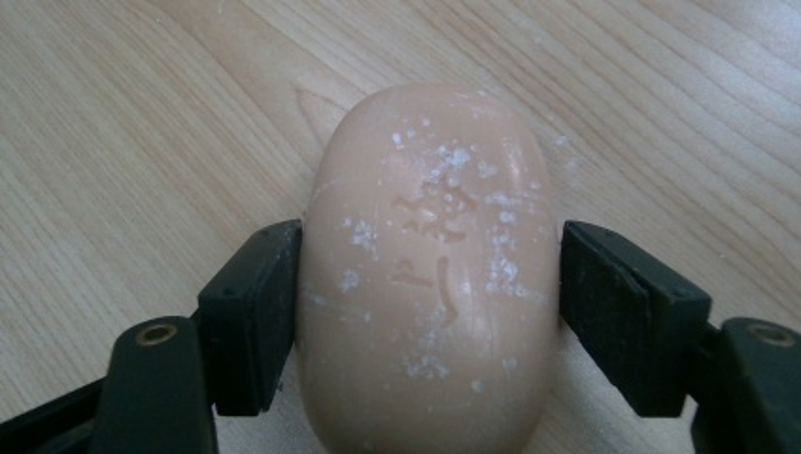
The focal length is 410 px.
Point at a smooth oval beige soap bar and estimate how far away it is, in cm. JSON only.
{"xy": [429, 282], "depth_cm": 7.0}
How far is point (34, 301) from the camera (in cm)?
10.9
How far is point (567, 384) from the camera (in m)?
0.101
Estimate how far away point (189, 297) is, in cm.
10.9
